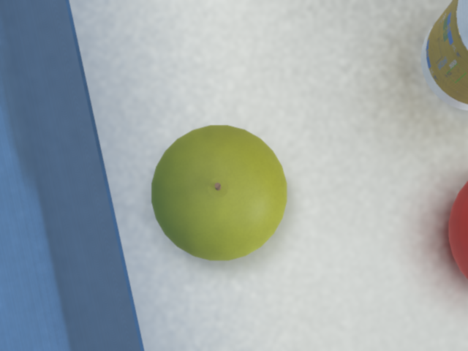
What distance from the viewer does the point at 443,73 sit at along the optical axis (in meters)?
0.480

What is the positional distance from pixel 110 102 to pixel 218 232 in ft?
0.326

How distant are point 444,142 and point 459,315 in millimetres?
84

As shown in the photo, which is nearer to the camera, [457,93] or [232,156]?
[232,156]

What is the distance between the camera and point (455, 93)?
490mm

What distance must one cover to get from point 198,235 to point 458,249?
11.5 cm

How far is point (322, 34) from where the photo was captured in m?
0.518

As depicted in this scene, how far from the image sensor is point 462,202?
1.531 ft

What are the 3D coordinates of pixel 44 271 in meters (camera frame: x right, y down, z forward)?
(-0.089, 0.045, 0.499)

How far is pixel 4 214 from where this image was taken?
1.436 ft

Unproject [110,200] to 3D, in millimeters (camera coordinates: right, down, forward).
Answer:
(-60, 12, 512)

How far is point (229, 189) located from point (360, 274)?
0.301ft

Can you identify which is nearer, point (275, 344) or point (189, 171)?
point (189, 171)

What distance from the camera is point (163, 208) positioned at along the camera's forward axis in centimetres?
46.4

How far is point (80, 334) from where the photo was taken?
22.13 inches

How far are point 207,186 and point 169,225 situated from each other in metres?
0.027

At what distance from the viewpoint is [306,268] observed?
50.7 centimetres

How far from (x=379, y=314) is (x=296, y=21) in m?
0.148

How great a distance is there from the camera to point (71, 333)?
1.755 feet

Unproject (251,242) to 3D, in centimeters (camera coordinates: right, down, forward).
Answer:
(0.8, 2.9, 46.5)
